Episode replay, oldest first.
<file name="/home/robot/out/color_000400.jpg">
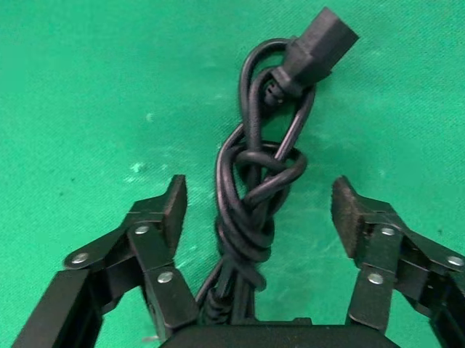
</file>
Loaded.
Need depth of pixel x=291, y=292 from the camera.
About 195 mm.
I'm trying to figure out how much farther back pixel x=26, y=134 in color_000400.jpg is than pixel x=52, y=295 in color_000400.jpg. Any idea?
About 99 mm.
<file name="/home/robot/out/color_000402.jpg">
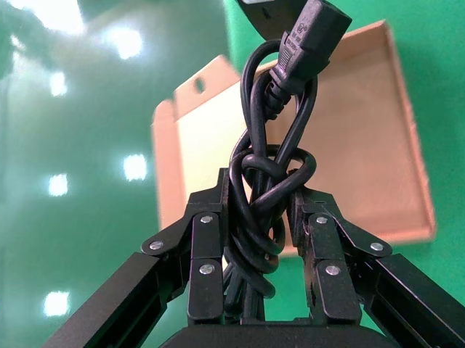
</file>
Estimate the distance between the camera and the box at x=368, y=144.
About 389 mm.
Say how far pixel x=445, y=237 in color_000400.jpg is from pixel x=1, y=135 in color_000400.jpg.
About 272 mm.
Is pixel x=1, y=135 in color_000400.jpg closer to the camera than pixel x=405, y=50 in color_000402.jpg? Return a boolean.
True
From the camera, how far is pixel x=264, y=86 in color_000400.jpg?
About 160 mm.
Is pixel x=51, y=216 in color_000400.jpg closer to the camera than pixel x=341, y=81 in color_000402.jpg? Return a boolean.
True
